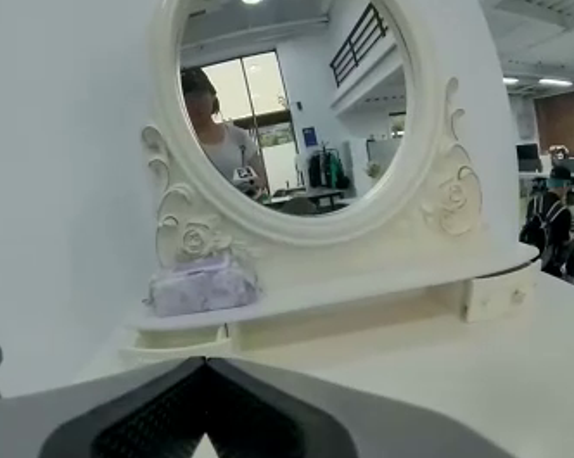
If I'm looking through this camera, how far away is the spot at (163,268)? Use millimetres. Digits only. 487
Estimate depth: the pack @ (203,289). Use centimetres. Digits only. 36.3
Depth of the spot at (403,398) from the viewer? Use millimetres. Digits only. 290
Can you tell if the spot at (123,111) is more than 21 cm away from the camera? yes
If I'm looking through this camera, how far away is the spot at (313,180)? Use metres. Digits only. 5.437
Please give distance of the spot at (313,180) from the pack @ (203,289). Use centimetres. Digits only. 523.0
